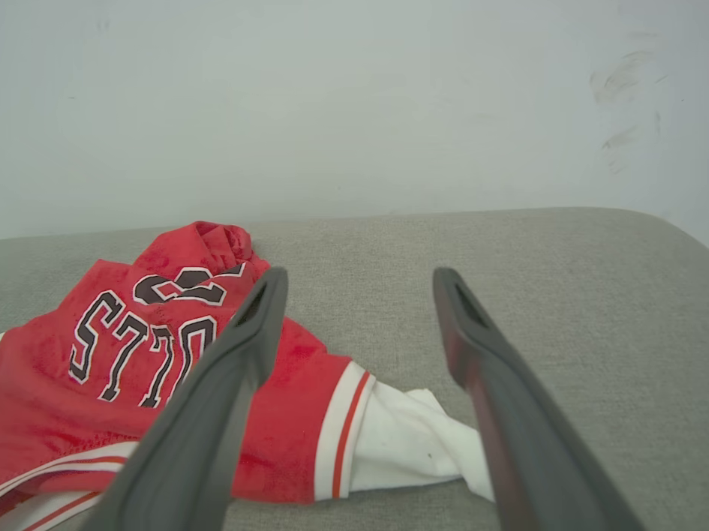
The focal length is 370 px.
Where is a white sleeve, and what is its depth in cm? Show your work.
Location: (418, 449)
Opposite edges: (422, 484), (428, 391)
Apparent size = √((428 − 422)² + (484 − 391)²) = 93 px
Actual size ≈ 5.2 cm
Distance = focal length × actual size / apparent size = 370 × 5.2 / 93 = 20.7 cm
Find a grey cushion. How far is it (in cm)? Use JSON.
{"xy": [684, 374], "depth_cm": 24.0}
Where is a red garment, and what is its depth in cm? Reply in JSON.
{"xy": [81, 374], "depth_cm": 25.2}
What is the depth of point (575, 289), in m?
0.317
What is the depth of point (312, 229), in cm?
45.0
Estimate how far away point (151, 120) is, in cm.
59.8
